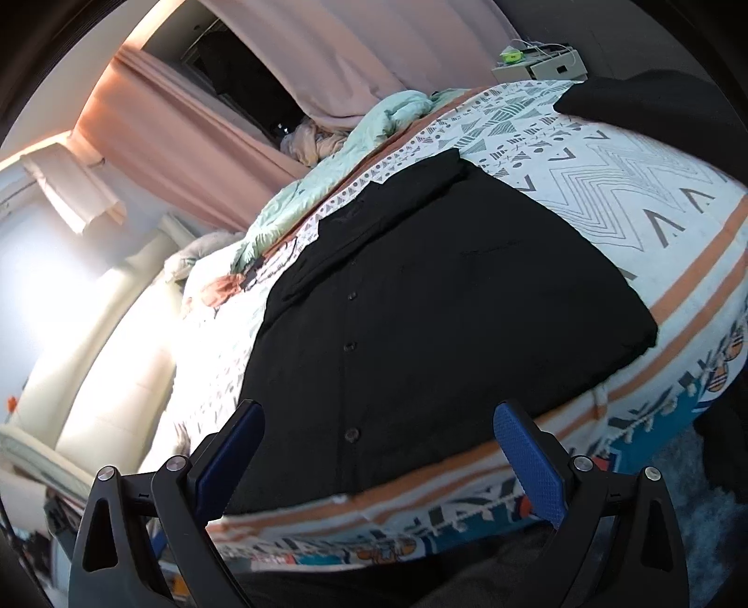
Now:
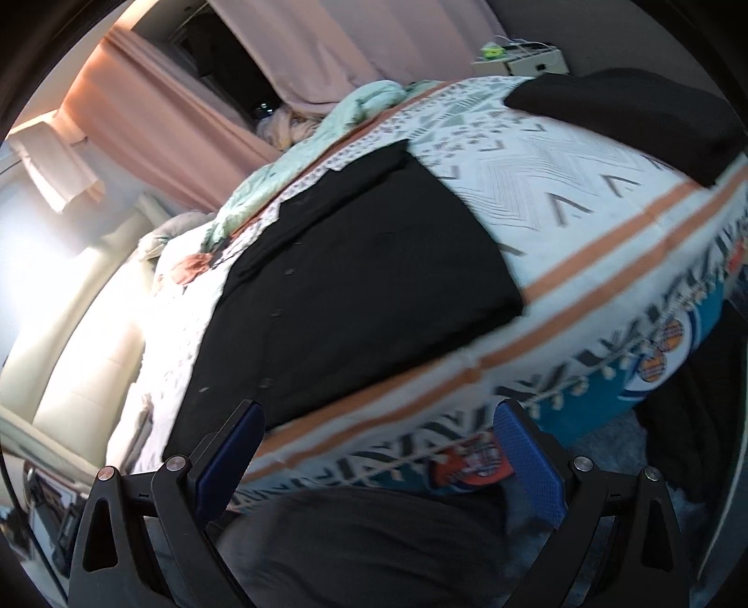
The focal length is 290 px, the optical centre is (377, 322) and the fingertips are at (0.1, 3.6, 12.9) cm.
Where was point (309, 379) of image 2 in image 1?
[415, 431]
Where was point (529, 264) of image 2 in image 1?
[644, 288]
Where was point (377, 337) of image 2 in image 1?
[505, 380]
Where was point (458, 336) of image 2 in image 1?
[600, 375]
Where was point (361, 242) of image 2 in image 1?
[443, 263]
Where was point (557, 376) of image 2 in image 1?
[660, 401]
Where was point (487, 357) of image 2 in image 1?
[614, 391]
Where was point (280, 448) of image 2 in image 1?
[372, 506]
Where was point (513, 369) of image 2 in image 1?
[631, 400]
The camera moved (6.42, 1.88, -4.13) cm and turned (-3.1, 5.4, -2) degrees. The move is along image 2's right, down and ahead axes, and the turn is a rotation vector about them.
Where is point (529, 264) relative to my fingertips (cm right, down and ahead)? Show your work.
Match in image 1: (644, 288)
Lens distortion: too large to triangulate
Depth by eye ~ 20.1 cm
Right of the camera ~ 11.9 cm
Down from the camera ~ -4.6 cm
From the fingertips = (right, down, depth) - fingertips = (11.9, -4.6, 20.1) - (0.1, 3.6, 12.9) = (11.8, -8.2, 7.2) cm
Between the fingers? no
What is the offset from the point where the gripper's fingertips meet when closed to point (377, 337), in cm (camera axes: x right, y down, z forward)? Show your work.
Match in image 1: (505, 380)
Lens distortion: too large to triangulate
Depth by eye ~ 22.2 cm
Right of the camera = (x - centre x) * depth / focal length = (377 - 377) * 22.2 / 290 = 0.0 cm
Down from the camera = (y - centre y) * depth / focal length = (337 - 322) * 22.2 / 290 = 1.1 cm
From the fingertips = (right, down, depth) - fingertips = (0.0, 1.1, 22.2) - (0.1, 3.6, 12.9) = (-0.1, -2.5, 9.3) cm
Between the fingers? no
